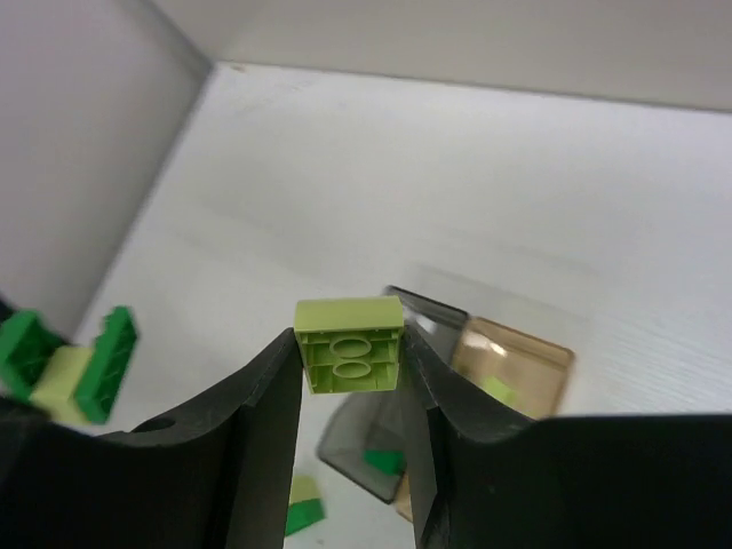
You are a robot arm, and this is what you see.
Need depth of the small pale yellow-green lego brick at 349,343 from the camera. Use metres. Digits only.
0.145

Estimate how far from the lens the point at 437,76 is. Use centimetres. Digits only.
51.5

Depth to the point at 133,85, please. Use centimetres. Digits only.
74.1

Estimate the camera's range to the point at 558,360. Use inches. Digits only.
14.5

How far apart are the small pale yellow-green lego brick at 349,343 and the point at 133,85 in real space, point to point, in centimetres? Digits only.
78.6

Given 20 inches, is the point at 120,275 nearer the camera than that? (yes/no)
no

